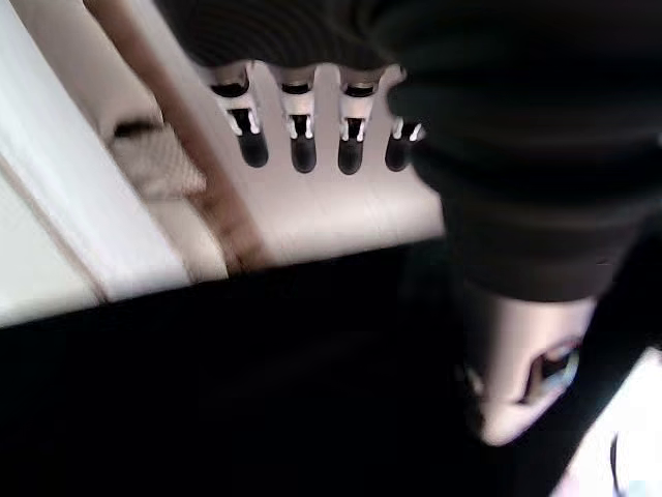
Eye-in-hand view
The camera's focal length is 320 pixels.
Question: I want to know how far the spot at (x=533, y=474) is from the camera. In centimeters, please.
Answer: 13.5 cm.

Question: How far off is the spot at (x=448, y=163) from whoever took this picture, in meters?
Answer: Close to 0.069 m.

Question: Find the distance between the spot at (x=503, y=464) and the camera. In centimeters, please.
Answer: Roughly 13.8 cm.

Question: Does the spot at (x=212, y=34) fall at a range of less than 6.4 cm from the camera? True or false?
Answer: False.

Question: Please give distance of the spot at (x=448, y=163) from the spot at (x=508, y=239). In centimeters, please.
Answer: Roughly 2.1 cm.

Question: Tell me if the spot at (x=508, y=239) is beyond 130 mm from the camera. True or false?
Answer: False.

